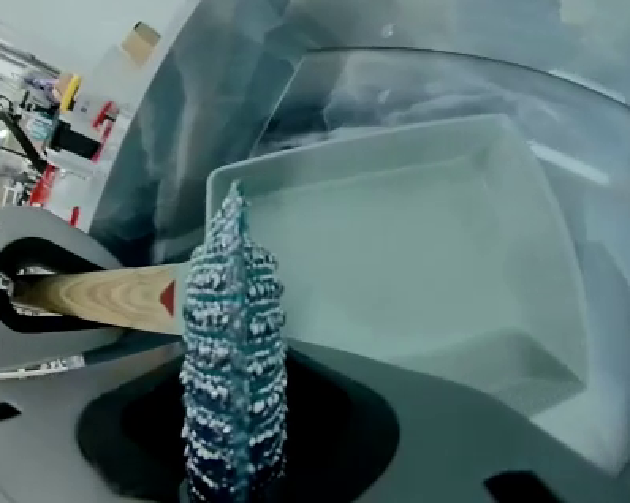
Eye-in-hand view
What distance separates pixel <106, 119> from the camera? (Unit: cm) 44.2
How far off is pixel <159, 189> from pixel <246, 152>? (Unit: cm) 10.3
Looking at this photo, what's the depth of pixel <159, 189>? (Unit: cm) 16.7
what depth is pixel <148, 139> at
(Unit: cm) 14.1
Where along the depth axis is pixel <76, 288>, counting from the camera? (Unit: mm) 108
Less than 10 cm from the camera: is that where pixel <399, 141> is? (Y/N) N
